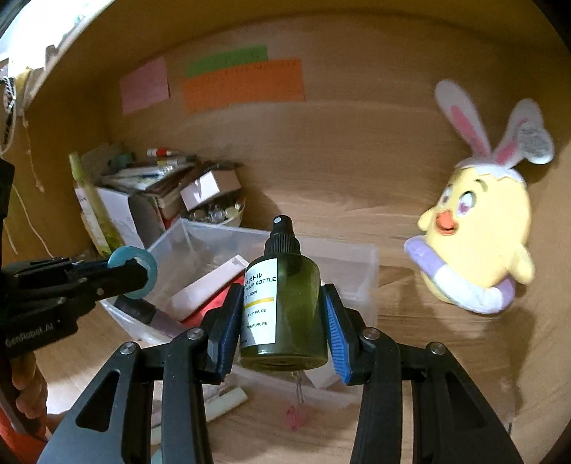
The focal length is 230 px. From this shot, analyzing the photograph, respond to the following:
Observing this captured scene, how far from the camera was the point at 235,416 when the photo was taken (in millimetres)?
158

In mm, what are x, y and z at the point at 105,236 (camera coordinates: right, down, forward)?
(-322, 6, 316)

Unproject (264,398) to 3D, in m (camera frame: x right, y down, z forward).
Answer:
(-0.018, 0.157, 0.174)

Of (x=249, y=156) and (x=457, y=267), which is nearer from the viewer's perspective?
(x=457, y=267)

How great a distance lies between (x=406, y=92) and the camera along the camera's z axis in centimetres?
22.8

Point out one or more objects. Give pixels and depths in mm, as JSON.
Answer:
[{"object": "dark green pump bottle", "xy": [285, 307], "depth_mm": 90}]

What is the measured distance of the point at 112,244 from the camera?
0.335 meters

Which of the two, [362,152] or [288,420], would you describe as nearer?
[288,420]

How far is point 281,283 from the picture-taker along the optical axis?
0.098m

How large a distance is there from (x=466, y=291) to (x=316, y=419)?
7.25 inches

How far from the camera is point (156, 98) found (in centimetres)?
32.4

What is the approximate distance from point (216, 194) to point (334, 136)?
190 mm

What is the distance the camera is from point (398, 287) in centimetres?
27.2

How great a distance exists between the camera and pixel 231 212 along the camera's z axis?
340 mm

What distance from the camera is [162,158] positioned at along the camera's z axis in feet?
1.195

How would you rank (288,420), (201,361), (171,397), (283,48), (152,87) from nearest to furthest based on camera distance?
(171,397)
(201,361)
(288,420)
(283,48)
(152,87)

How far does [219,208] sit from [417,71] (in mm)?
352

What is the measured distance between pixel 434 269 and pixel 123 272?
26.7cm
